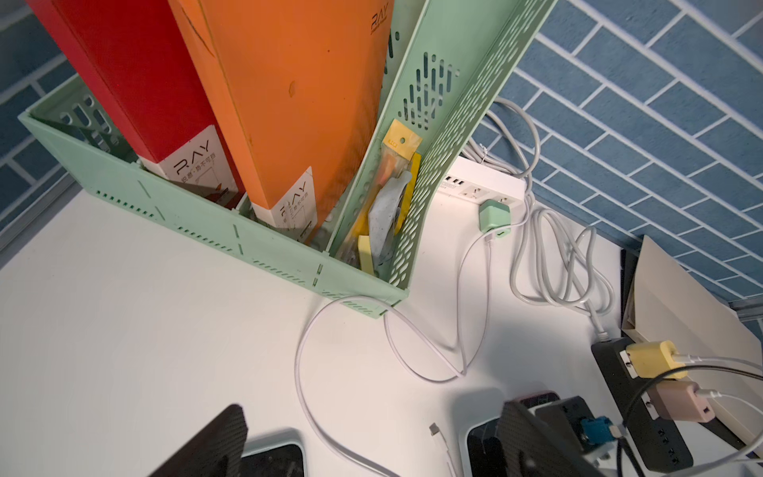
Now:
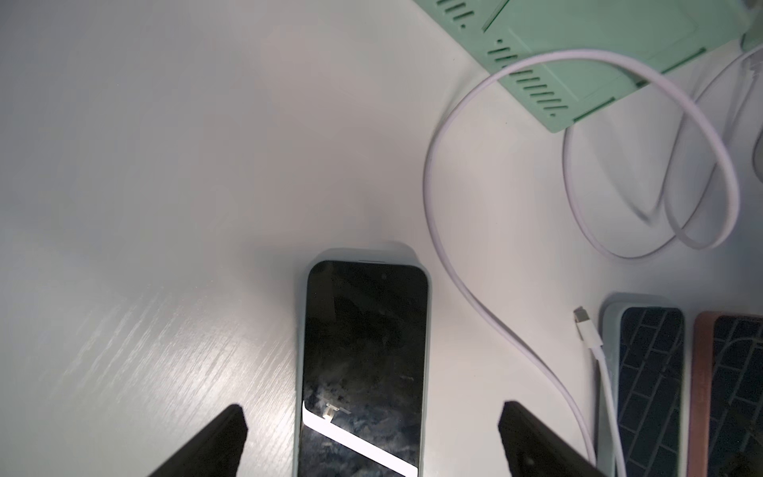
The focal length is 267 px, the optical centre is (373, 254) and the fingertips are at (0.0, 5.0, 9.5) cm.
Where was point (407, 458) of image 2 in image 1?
out of view
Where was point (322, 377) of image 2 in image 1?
out of view
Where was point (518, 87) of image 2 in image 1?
[345, 303]
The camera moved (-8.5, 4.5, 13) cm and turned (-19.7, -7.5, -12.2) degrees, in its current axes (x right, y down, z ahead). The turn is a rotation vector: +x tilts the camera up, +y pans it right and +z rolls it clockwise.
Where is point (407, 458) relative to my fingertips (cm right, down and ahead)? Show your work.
Match in image 1: out of view, so can't triangulate
Estimated depth: about 15.7 cm
Right of the camera: about 2.1 cm
Down from the camera: about 11.2 cm
From the fingertips = (right, down, depth) - fingertips = (2.1, 11.2, 15.7) - (0.0, 5.0, 9.5) = (2.1, 6.2, 6.2) cm
Between the fingers? no
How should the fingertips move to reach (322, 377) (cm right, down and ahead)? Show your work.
Match in image 1: out of view, so can't triangulate
Estimated depth: about 14.3 cm
Right of the camera: about -2.7 cm
Down from the camera: about 6.1 cm
From the fingertips = (right, down, depth) - fingertips = (-2.7, 6.1, 14.3) - (0.0, 5.0, 9.5) = (-2.7, 1.1, 4.8) cm
Between the fingers? no
